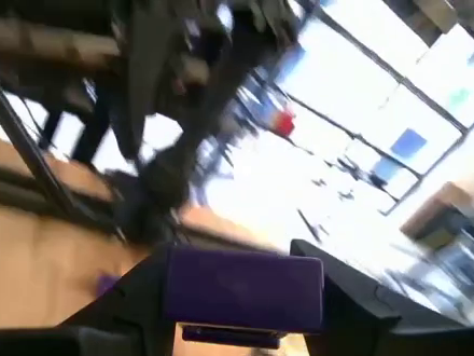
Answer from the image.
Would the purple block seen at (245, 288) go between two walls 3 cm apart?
yes
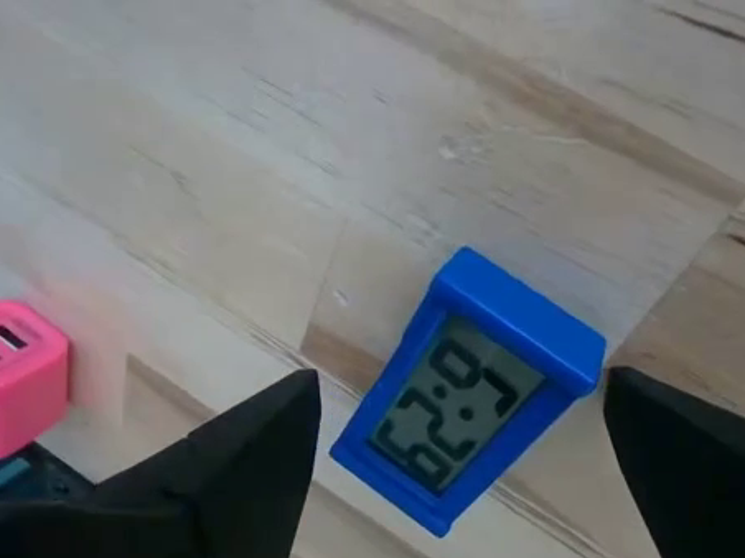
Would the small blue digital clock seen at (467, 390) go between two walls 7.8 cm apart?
yes
